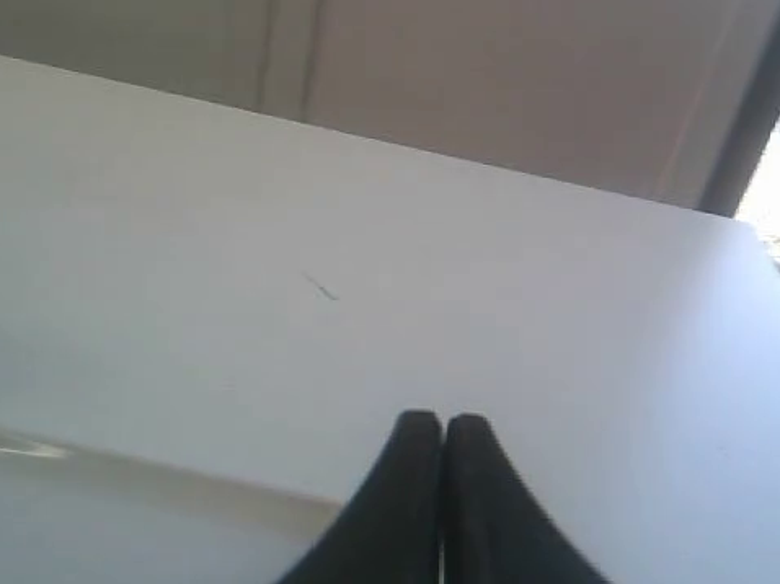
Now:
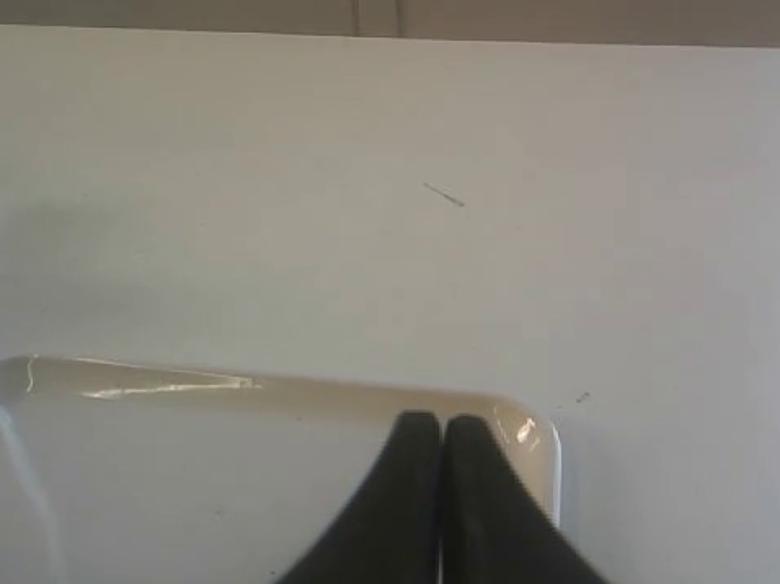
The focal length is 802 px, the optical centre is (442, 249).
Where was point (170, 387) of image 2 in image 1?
[0, 453]
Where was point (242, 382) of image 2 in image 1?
[81, 457]
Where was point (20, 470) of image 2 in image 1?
out of view
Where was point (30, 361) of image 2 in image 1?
out of view
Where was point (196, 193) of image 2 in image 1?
[65, 246]
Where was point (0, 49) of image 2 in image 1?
out of view
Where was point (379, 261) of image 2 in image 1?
[248, 345]
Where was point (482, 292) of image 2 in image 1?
[347, 390]
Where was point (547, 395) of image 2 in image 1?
hidden
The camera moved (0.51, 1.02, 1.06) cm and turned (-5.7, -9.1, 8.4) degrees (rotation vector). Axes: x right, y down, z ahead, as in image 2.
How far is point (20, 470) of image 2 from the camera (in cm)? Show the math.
Match in image 1: out of view, so can't triangulate
Depth by eye ≈ 32.8 cm
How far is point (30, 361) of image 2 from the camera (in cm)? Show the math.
Match in image 1: out of view, so can't triangulate
Depth by eye ≈ 38.2 cm
